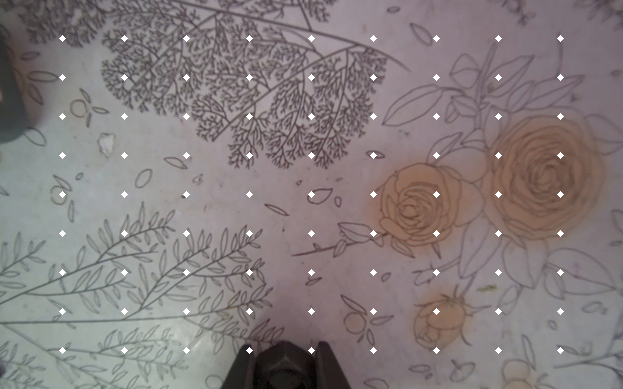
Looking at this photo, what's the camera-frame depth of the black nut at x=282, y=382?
0.090m.
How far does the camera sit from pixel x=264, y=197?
0.092m.
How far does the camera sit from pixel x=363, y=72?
0.092m.
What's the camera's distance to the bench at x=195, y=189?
0.089m.
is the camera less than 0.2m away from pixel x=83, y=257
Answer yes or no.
Yes.
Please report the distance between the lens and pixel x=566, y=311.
0.103m.
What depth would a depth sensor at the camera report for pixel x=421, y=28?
0.092m.
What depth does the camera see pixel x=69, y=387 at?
0.090m.
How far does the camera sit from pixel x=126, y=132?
0.086m.
